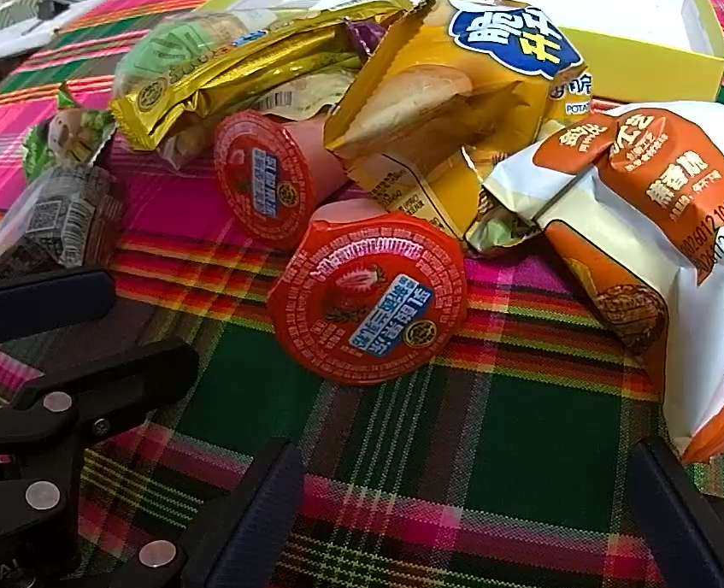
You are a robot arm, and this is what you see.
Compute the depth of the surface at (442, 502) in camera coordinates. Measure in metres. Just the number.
0.113
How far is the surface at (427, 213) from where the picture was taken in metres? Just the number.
0.147
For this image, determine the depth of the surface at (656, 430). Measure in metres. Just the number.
0.113
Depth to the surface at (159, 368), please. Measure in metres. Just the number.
0.132
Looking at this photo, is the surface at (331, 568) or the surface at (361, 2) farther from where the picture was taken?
surface at (361, 2)
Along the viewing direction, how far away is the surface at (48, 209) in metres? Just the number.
0.172
